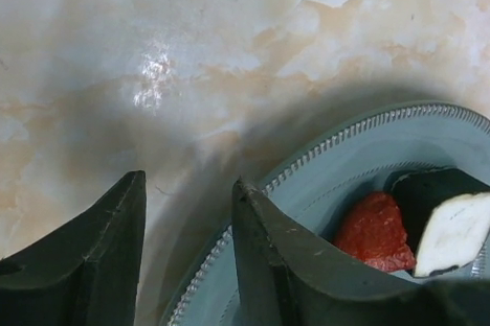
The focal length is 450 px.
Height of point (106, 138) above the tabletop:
0.0 cm
